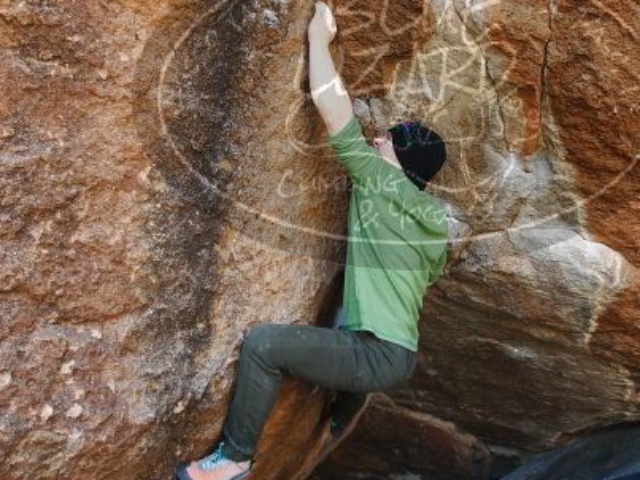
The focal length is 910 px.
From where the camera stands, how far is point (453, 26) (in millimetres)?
2444

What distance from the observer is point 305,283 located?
267 centimetres

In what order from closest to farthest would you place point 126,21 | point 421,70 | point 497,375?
point 126,21 → point 421,70 → point 497,375

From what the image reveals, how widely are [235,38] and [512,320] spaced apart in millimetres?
1417

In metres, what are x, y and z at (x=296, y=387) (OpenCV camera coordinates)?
(-0.07, 0.44, 2.75)

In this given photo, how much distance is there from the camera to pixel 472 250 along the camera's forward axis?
9.61ft

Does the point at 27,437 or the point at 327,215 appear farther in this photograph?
the point at 327,215

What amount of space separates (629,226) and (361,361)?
914mm

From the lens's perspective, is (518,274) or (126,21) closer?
(126,21)

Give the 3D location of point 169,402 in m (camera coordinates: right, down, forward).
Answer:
(-0.38, 0.42, 2.37)

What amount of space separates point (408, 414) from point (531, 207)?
130 cm

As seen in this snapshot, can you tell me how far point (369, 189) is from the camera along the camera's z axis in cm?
251

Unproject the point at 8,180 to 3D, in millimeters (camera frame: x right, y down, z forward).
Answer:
(-655, -125, 2014)

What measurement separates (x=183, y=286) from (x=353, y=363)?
541mm

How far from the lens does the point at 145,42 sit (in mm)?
2139

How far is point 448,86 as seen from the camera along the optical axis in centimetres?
258

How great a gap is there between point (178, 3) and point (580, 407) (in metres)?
2.16

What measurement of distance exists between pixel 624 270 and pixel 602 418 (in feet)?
2.88

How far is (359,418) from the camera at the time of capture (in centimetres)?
380

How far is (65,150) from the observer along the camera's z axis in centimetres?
208

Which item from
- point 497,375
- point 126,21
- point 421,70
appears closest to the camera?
point 126,21

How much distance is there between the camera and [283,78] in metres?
2.40

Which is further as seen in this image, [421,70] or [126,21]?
[421,70]
